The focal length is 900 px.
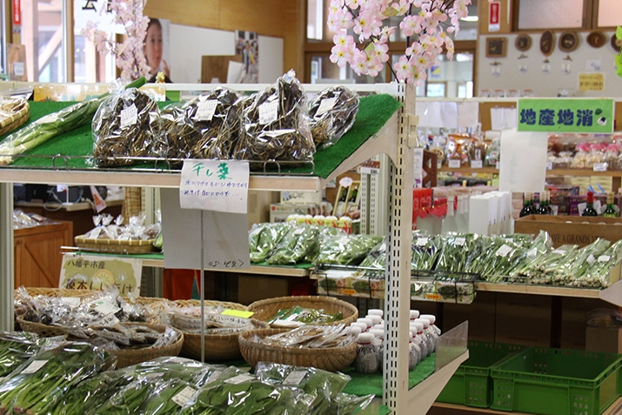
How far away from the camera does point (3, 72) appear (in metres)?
7.81

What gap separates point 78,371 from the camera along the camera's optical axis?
2.34 metres

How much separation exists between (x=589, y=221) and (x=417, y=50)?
3.72 meters

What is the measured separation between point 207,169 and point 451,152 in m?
6.35

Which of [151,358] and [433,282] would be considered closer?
[151,358]

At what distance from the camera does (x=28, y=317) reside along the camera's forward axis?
2992 millimetres

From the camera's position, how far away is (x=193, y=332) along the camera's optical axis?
286 cm

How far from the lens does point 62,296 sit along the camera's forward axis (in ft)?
11.9

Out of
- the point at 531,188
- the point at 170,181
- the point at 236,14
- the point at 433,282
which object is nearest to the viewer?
the point at 170,181

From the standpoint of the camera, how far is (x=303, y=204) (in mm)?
7479

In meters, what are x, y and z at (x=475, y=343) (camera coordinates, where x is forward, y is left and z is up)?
(5.10, -0.92, -0.76)

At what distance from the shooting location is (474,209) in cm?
563

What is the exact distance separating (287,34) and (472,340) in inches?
347

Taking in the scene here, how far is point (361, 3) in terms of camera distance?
2.71m

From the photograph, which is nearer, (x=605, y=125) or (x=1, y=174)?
(x=1, y=174)

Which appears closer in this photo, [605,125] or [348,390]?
[348,390]

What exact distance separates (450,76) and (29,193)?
6.40 m

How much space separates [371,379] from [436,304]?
2.81 meters

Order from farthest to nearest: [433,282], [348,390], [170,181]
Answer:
[433,282]
[348,390]
[170,181]

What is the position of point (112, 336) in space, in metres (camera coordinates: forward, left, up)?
(2.79, 0.62, -0.40)

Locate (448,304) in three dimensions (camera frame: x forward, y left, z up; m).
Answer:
(5.46, -0.82, -0.59)

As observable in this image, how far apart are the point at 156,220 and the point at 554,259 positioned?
96.8 inches

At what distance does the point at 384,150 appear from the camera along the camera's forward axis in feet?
7.88
